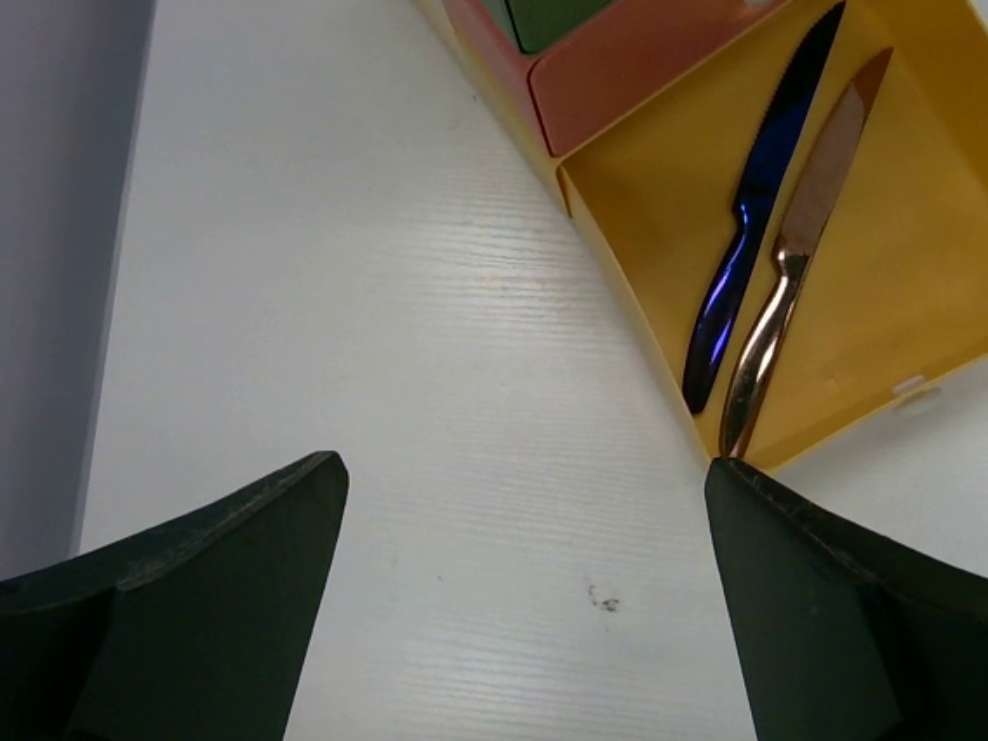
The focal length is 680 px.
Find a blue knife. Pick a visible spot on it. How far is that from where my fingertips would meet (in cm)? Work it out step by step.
Where the fingertips would meet: at (524, 469), depth ≈ 14.9 cm
Blue knife: at (748, 225), depth ≈ 33.1 cm
Ahead = object depth - fingertip depth = 33.1 - 14.9 = 18.2 cm
Right of the fingertips ≈ 10.3 cm
Down from the fingertips ≈ -9.8 cm
Total distance = √(ahead² + right² + down²) = √(18.2² + 10.3² + (-9.8)²) = 23.1 cm
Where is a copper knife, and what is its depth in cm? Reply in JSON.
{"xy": [792, 260], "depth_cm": 32.8}
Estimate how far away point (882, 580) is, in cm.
8.0
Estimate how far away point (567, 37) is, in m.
0.20
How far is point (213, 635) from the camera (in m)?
0.09
